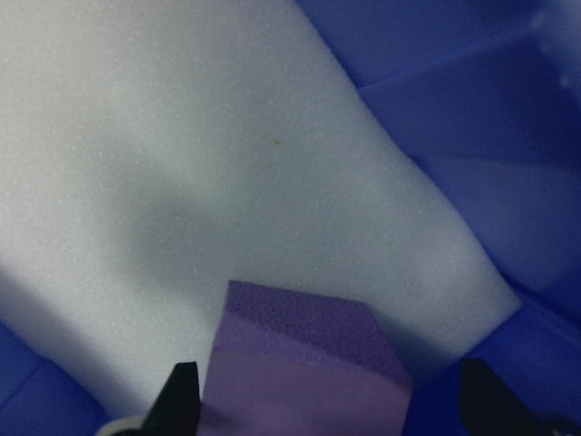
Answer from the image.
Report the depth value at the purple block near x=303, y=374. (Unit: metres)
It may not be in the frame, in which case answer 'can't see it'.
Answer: approx. 0.122 meters
